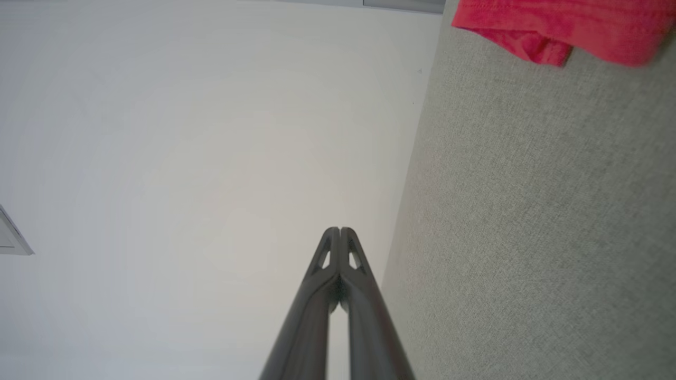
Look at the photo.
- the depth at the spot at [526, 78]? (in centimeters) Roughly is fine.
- roughly 17 centimeters
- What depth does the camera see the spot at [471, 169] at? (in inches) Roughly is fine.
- roughly 9 inches
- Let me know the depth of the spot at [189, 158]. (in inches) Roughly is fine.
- roughly 24 inches
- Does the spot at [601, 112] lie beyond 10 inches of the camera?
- no
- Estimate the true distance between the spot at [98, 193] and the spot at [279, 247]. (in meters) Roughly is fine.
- roughly 0.49 meters
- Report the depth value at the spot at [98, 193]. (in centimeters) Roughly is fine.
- roughly 65 centimeters
